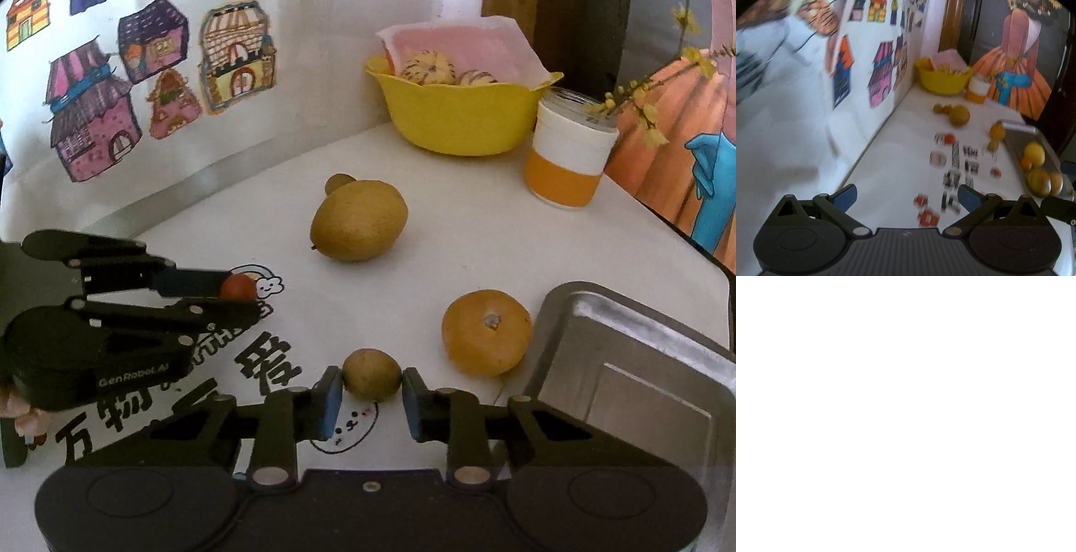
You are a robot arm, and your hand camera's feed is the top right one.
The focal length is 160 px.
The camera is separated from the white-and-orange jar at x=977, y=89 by 49.7 cm.
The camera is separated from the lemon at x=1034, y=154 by 28.7 cm.
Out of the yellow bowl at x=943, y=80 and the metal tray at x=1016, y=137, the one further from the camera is the yellow bowl.
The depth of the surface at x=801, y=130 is 12.1 cm.
